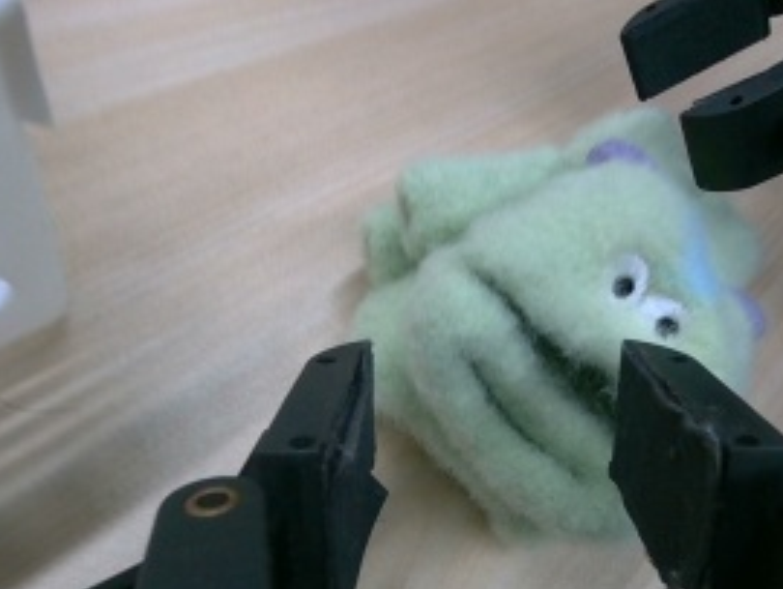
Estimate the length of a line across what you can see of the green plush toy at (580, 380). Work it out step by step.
Real span ~ 8.7 cm
Edges: (524, 151), (619, 534)
Apparent span = sqrt((619 - 524)**2 + (534 - 151)**2) = 395 px
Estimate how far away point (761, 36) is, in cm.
18.1
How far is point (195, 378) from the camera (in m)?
0.135
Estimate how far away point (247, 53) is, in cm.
18.7
